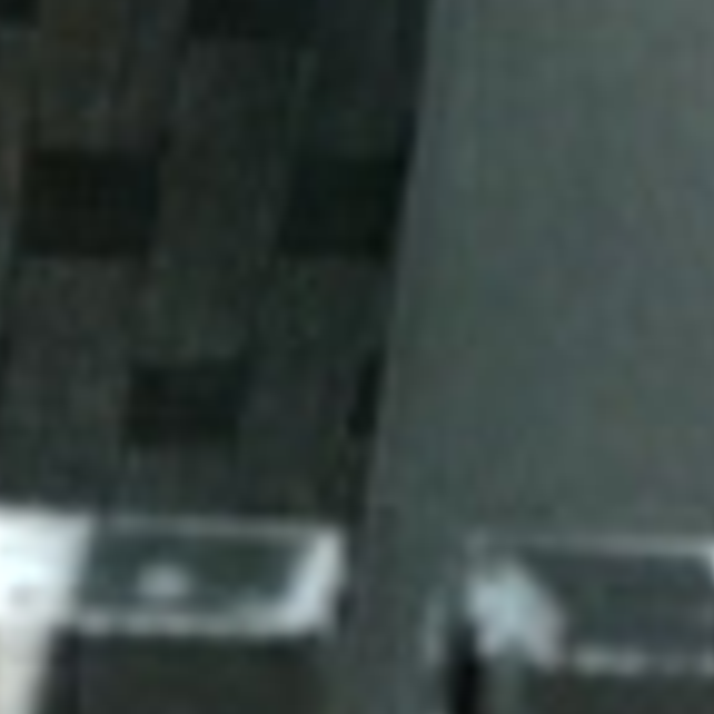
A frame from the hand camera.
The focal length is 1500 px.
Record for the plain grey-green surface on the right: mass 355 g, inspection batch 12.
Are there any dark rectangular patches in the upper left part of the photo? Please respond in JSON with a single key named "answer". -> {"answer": "yes"}
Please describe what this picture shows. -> The blurry picture shows a dark surface patterned with darker rectangles beside a plain grey-green surface, with pale-edged, dark-centred objects along the bottom.
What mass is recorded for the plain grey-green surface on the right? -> The recorded mass of the plain grey-green surface is 355 g.
pixel [679, 74] or pixel [441, 114] nearer to camera
Answer in a sentence. -> Looking at pixel [679, 74] and pixel [441, 114], what sits nearer the lens is pixel [679, 74].
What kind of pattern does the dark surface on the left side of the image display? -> Scattered darker rectangular blocks
